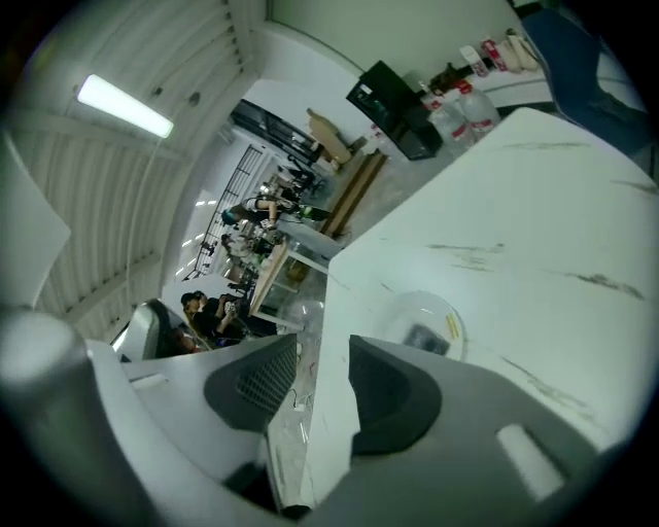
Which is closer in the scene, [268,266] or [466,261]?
[466,261]

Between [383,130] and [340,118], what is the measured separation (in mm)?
1477

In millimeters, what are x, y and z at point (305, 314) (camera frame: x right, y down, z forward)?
(-325, 842, 2318)

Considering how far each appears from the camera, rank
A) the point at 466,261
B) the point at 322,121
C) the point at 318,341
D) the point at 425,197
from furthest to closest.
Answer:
the point at 322,121 → the point at 318,341 → the point at 425,197 → the point at 466,261

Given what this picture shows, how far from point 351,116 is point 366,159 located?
31.69 inches

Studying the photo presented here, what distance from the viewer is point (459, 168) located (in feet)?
0.826

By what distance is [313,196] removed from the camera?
4300 millimetres

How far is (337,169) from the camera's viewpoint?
3516mm

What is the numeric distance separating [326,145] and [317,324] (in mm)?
3723

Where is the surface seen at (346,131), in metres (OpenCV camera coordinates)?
(0.402, -2.571, 2.582)

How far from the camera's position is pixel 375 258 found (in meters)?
0.385

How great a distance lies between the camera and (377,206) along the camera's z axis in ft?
6.425

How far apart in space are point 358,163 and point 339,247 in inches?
74.15

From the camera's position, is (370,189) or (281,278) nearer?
(370,189)

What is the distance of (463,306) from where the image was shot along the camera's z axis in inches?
6.86

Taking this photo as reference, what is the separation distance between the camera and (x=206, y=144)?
1976 millimetres

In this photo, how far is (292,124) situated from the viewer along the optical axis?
3219 mm

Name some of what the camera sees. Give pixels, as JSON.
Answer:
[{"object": "clear glass plate", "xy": [424, 322]}, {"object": "white table", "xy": [535, 217]}]
